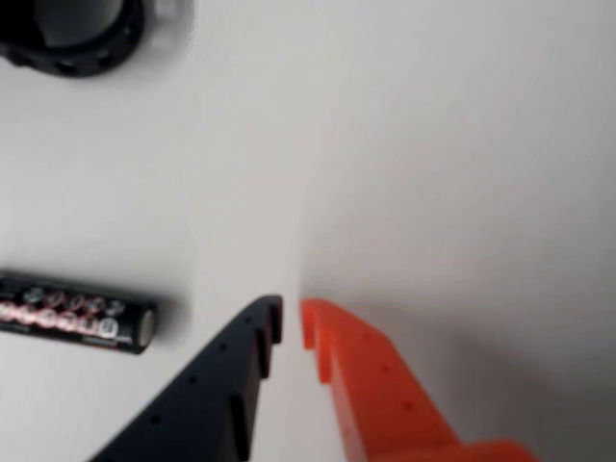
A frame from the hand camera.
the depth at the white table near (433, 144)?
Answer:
About 11.8 cm.
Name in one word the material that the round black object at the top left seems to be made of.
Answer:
Plastic
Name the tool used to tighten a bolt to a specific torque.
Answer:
A torque wrench
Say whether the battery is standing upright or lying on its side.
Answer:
The battery is lying on its side.
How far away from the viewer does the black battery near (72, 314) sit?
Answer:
About 11.0 cm.
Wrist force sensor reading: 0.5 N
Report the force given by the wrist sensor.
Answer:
0.5 N
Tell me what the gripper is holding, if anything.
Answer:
Nothing
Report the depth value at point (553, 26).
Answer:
About 12.3 cm.
